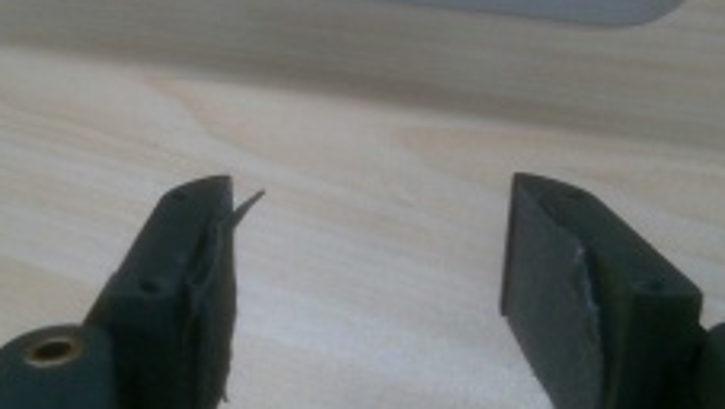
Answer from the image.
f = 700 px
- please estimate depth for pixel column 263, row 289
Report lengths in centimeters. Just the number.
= 17.2
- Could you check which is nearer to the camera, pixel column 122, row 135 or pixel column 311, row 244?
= pixel column 311, row 244
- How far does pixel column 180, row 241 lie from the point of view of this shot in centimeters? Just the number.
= 8.2
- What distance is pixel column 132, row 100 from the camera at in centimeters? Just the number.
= 21.2
